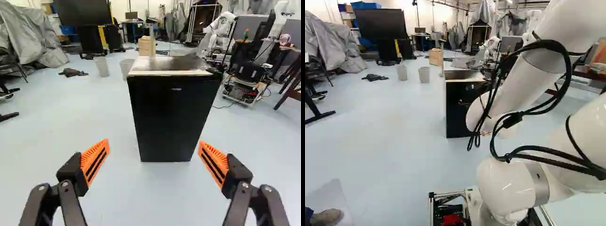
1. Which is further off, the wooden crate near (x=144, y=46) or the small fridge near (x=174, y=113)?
The wooden crate lies farther out.
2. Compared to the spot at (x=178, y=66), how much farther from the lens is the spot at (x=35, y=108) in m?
Approximately 1.03 metres.
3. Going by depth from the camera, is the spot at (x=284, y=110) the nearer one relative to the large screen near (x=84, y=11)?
yes
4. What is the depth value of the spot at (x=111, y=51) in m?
4.58 metres, roughly.
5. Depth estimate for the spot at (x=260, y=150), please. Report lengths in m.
Close to 1.13 metres.
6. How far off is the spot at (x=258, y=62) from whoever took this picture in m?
1.57 metres from the camera.
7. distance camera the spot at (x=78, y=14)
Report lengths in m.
3.04 metres, roughly.
